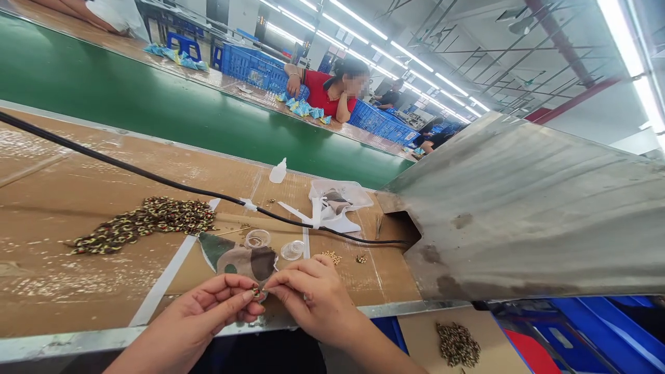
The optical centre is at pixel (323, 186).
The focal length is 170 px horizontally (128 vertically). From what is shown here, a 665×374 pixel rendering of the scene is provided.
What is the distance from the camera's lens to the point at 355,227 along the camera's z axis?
1.308ft

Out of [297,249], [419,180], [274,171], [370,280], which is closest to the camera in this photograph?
[297,249]

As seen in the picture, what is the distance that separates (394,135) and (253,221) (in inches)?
63.61

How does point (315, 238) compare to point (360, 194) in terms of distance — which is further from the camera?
point (360, 194)

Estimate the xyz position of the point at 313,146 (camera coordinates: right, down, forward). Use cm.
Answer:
(-9.3, -49.2, 153.8)

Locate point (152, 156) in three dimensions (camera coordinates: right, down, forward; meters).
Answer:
(-0.353, -0.084, 0.340)

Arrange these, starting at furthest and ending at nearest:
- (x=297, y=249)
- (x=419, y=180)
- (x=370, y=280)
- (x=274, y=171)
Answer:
(x=419, y=180) > (x=274, y=171) > (x=370, y=280) > (x=297, y=249)

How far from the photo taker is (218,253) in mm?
252

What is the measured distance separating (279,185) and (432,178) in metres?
0.397

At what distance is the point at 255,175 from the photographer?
423mm

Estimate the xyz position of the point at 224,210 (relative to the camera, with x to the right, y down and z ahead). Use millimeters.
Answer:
(-190, 61, 316)

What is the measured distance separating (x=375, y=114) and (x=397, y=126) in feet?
0.816

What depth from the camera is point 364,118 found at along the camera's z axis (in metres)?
1.633

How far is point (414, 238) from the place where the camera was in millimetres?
482

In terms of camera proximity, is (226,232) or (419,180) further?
(419,180)

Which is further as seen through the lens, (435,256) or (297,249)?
(435,256)

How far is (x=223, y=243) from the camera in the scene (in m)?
0.262

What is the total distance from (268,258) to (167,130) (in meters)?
0.984

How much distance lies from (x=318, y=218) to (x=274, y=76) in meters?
1.246

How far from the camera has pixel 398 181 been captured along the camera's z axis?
20.67 inches

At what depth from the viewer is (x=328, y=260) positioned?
0.243 m

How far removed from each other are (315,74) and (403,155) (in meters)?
1.070

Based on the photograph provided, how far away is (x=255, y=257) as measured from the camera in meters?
0.269
